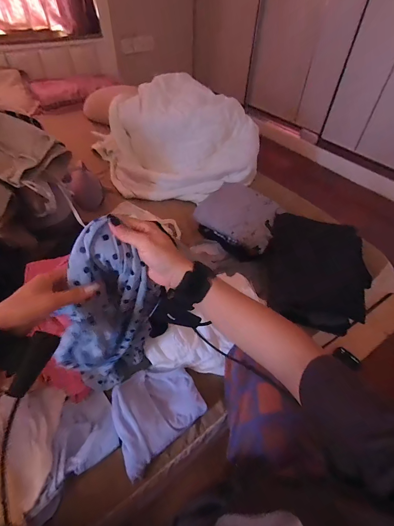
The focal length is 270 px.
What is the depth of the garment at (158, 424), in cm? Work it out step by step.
Edges: (192, 377), (121, 449)
Actual span ≈ 20.4 cm
Span in pixels = √((192 − 121)² + (449 − 377)²) = 101 px
Depth = focal length × actual span / span in pixels = 270 × 20.4 / 101 = 54.5 cm
